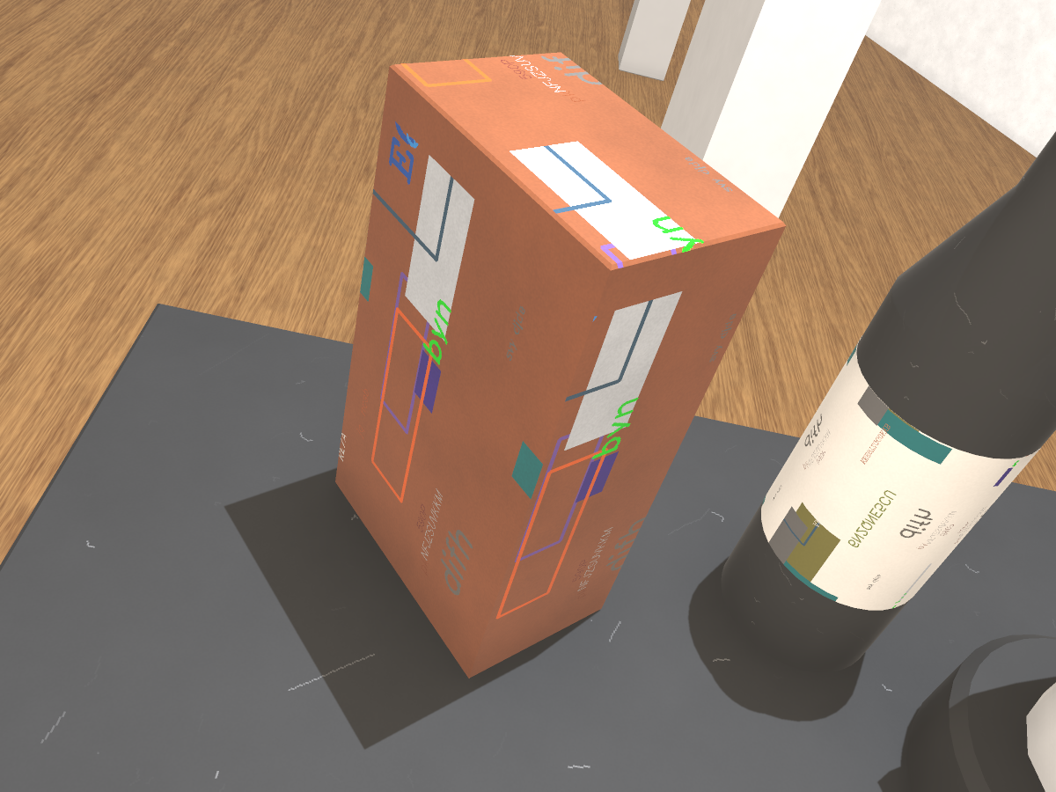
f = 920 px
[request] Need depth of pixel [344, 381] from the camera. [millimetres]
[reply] Seen from the camera, pixel [344, 381] lies at a depth of 390 mm.
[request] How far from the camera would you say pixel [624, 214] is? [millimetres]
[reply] Pixel [624, 214] appears at a camera distance of 210 mm.
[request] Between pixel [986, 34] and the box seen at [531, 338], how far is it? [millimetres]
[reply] Taking depth into account, the box seen at [531, 338] and pixel [986, 34] are 3917 mm apart.
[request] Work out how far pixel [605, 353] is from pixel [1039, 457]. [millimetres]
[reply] Measured point to point, pixel [605, 353] and pixel [1039, 457] are 2109 mm apart.
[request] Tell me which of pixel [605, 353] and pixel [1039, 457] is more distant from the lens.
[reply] Of pixel [605, 353] and pixel [1039, 457], the more remote from the camera is pixel [1039, 457].
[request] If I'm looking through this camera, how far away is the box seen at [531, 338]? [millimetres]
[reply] In this image, the depth of the box seen at [531, 338] is roughly 222 mm.
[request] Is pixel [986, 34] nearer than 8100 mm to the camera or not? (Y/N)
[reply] Y.
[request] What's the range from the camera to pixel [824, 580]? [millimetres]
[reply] Pixel [824, 580] sits 305 mm from the camera.
